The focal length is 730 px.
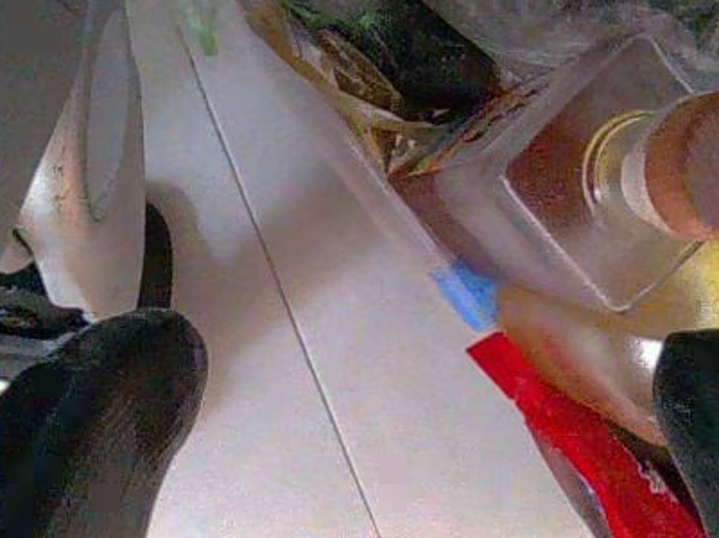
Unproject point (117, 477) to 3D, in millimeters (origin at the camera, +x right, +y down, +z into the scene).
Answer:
(-24, 21, 72)

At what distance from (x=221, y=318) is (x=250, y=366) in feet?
0.153

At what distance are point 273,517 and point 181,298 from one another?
20.0 cm

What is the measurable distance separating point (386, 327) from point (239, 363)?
0.125 m

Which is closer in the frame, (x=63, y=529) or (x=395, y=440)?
(x=63, y=529)

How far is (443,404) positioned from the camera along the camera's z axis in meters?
0.613

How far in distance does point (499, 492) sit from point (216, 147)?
1.226 feet

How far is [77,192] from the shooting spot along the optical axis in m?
0.242

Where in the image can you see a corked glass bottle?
(621,194)

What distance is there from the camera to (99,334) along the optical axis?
0.083 metres

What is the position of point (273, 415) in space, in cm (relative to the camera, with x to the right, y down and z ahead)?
(-7.2, 12.2, 60.0)

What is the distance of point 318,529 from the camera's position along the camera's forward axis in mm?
610

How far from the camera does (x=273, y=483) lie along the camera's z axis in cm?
60.3

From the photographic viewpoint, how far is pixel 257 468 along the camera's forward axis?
1.971ft

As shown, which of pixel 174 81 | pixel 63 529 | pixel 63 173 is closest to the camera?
pixel 63 529

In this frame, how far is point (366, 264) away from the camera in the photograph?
0.599m

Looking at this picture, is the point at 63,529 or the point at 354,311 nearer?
the point at 63,529

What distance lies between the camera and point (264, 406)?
59.9 cm
